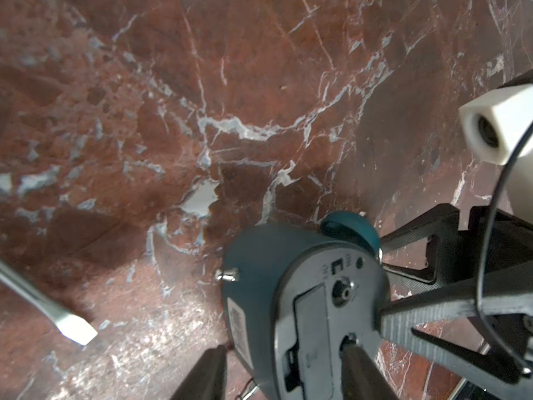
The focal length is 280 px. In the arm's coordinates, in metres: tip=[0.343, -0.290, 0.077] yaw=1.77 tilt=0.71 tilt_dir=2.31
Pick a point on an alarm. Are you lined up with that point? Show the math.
Alarm: at (258, 268)
Going straight down, the gripper lands at: (249, 329)
Error right in the image ~ 0.009 m
Error up in the image ~ 0.022 m
Image right, in the arm's axes = (cos(yaw), sin(yaw)) = (cos(1.77), sin(1.77)) = (-0.198, 0.980)
Image up, in the arm's axes = (-sin(yaw), cos(yaw)) = (-0.980, -0.198)
Move = error right * image right + error up * image up = 0.009 * (-0.198, 0.980) + 0.022 * (-0.980, -0.198) = (-0.023, 0.004) m
Goal = tip + move = (0.343, -0.290) + (-0.023, 0.004) = (0.320, -0.286) m
Length of the move = sqrt((-0.023)**2 + 0.004**2) = 0.023 m
Lined up (within 0.02 m)? 0.023 >= 0.02, so no
